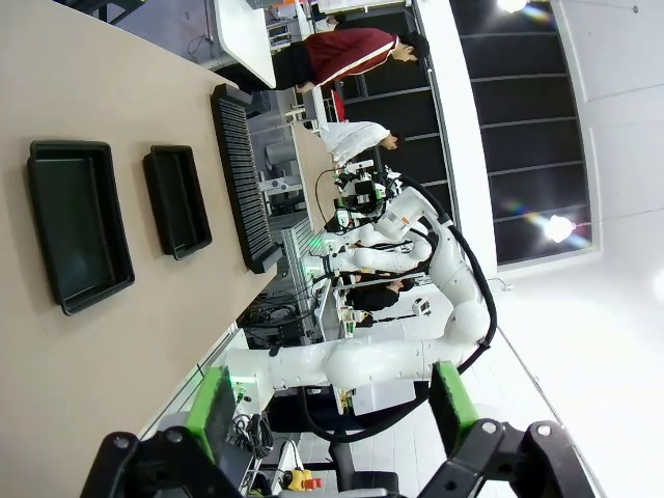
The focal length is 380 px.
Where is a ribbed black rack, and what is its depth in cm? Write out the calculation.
Position in the image: (261, 253)
Edges: (227, 85), (264, 272)
Span in the image = √((264 − 227)² + (272 − 85)²) = 191 px
Actual span ≈ 48.8 cm
Depth = focal length × actual span / span in the image = 380 × 48.8 / 191 = 97.1 cm
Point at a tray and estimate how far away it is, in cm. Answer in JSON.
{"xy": [70, 173], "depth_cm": 38.6}
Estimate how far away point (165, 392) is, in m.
0.545
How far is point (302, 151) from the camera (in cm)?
186.0
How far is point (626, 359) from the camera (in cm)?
274.1
